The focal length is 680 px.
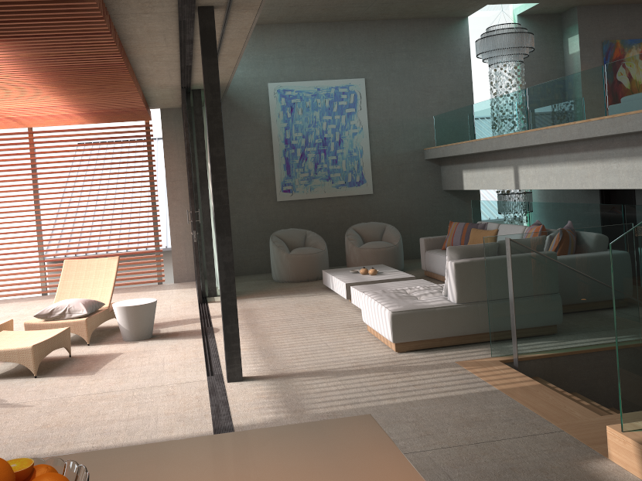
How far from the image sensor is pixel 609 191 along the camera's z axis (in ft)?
34.7

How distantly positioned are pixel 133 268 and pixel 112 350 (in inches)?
188

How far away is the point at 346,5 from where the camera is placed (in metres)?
10.7

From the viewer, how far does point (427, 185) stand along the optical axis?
12359 mm

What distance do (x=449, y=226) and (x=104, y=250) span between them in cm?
568

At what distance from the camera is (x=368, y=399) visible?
480 cm

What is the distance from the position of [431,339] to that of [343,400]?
1.46m

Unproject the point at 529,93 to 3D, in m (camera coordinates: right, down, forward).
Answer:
(2.71, -1.92, 8.88)

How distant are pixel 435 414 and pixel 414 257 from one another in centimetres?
807

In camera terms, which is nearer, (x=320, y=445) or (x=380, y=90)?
(x=320, y=445)

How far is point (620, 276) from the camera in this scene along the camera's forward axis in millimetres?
3446

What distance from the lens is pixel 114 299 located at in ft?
33.7

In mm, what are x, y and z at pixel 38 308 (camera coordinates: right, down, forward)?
(-4115, 996, 9890)

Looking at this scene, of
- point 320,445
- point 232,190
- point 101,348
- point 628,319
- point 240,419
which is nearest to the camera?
point 320,445

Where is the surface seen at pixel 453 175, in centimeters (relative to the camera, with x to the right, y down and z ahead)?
(229, -113, 1184)

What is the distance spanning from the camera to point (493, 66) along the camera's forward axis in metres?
12.3

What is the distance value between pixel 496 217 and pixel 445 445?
8070 millimetres

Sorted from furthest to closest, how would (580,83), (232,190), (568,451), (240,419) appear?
(232,190) → (580,83) → (240,419) → (568,451)

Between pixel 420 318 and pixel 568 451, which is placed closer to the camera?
pixel 568 451

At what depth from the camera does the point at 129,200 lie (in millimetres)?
16241

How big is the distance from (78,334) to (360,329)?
2.96 meters

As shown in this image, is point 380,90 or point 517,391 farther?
point 380,90

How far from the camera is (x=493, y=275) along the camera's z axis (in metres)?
5.60
